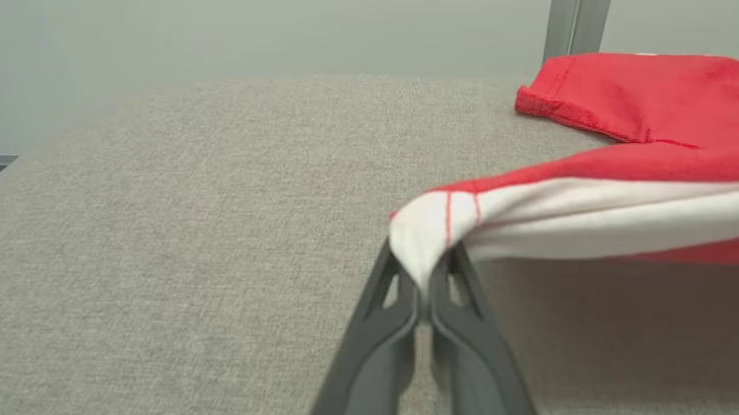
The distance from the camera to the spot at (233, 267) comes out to 222 millimeters.
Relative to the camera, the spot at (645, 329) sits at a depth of 175 millimeters.
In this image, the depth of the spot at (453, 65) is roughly 685 millimeters.
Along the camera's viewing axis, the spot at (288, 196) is 259 millimeters out.
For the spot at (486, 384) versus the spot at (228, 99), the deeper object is the spot at (228, 99).
